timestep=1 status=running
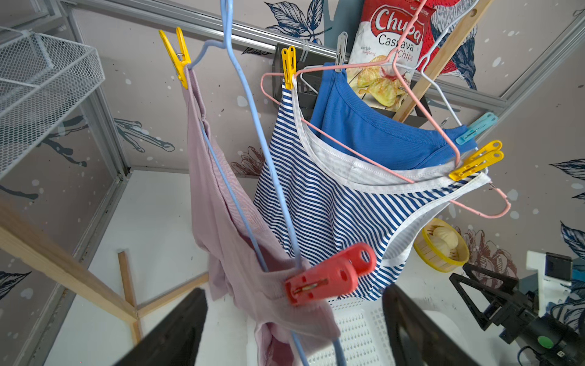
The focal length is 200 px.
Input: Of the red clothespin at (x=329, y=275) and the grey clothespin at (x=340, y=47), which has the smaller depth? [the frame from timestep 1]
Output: the red clothespin
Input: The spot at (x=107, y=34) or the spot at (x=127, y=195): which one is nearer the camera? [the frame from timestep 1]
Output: the spot at (x=107, y=34)
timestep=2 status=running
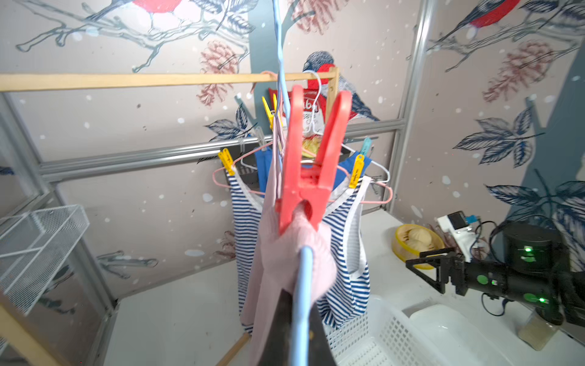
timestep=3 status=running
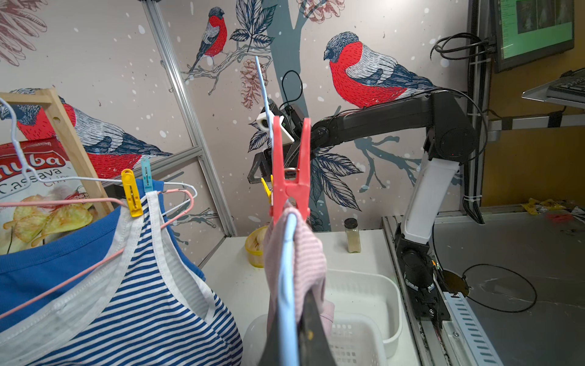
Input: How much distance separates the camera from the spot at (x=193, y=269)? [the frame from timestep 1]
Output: 49.1 centimetres
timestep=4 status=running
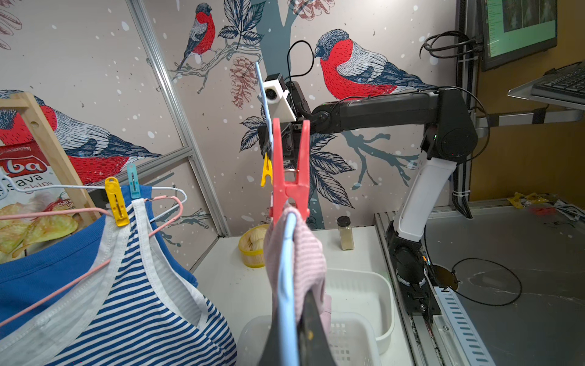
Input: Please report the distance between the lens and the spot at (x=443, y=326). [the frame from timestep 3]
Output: 44.0 centimetres
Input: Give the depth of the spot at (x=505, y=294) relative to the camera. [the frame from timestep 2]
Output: 36.3 centimetres
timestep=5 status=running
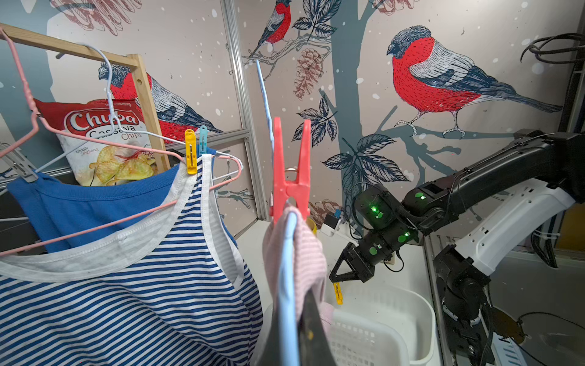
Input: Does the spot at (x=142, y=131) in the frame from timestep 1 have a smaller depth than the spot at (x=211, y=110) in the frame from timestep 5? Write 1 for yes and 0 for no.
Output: 1
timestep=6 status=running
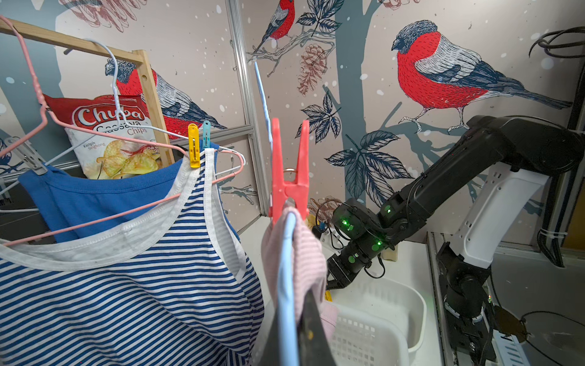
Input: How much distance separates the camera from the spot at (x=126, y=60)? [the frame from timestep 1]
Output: 47.0 centimetres
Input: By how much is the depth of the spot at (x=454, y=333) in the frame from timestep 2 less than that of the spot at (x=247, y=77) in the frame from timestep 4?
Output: 21.8 centimetres
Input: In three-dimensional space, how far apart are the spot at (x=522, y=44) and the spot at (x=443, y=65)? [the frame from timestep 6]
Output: 16.4 centimetres
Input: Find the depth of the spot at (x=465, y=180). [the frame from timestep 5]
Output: 37.2 centimetres
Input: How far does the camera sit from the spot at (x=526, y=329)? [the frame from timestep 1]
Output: 31.3 centimetres
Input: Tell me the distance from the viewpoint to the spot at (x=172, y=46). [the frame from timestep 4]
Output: 76.9 centimetres
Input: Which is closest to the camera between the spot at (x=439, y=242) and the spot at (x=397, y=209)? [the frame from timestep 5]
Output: the spot at (x=397, y=209)
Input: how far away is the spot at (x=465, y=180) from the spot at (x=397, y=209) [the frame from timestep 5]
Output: 12.5 centimetres
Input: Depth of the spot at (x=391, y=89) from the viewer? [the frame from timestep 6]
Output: 68.1 centimetres
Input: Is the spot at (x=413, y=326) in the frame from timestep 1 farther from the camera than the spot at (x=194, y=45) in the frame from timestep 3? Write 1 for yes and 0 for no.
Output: 0
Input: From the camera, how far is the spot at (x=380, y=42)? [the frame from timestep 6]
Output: 65.5 centimetres
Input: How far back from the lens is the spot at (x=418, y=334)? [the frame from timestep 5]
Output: 44.4 centimetres
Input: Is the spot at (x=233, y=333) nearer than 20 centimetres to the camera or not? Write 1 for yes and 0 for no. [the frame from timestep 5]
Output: 0
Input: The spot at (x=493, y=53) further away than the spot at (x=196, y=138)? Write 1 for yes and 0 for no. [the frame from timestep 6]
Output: 1
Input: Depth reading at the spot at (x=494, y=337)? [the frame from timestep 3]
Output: 40.8 centimetres
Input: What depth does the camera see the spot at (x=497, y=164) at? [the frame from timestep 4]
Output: 71.5 centimetres
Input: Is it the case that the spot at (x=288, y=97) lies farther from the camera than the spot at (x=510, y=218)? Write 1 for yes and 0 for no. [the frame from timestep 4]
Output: 0
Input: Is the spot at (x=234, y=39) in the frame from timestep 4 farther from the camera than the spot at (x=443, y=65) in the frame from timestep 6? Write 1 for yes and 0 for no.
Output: 1
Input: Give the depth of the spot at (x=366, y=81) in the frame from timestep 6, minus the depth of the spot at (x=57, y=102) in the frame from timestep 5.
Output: 27.0 centimetres
